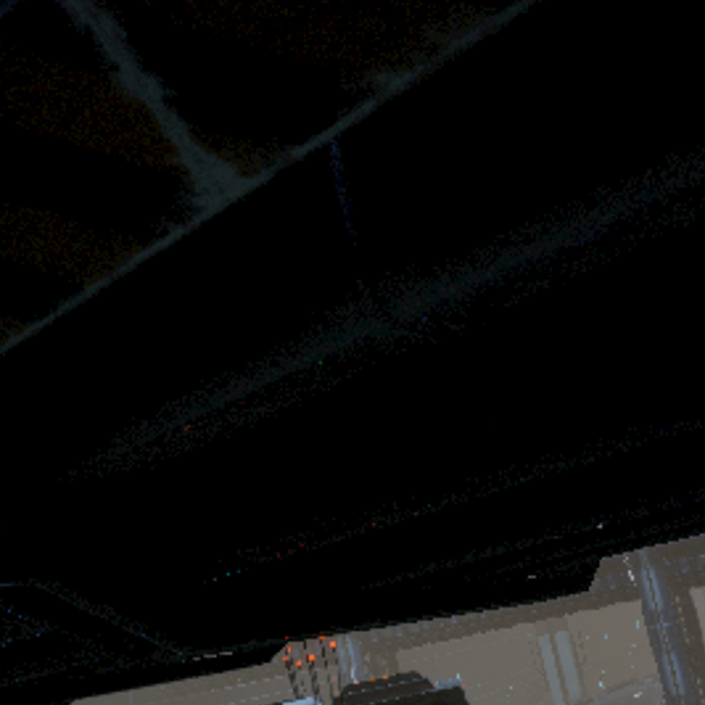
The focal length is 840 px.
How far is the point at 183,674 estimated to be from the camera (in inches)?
110

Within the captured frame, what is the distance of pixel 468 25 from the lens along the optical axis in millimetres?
539

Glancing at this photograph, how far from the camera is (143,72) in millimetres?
612

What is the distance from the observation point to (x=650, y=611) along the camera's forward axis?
28.1 meters

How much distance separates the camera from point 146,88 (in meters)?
0.62

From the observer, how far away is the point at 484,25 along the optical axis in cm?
54

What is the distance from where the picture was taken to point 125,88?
0.62m
